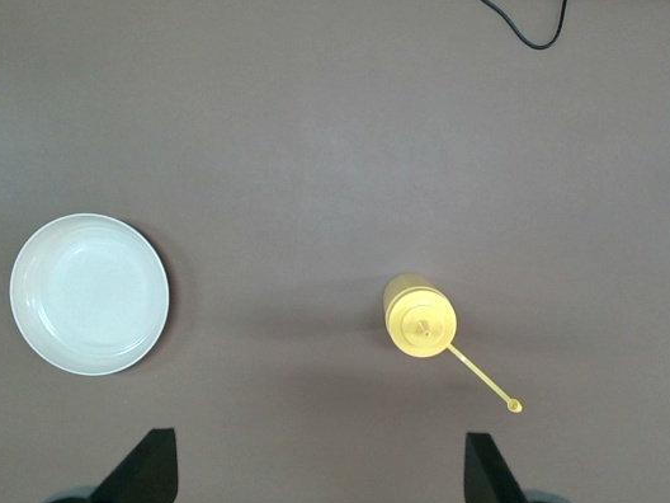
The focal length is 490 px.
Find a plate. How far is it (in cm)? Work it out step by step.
Location: (88, 281)
Opposite edges: (89, 214), (89, 375)
Size in pixels = 375 − 214 = 161 px
True size ≈ 19.8 cm
Depth = focal length × true size / size in pixels = 490 × 19.8 / 161 = 60.3 cm
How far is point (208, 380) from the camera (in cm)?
61.9
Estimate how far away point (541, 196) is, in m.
0.591
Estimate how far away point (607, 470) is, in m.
0.611
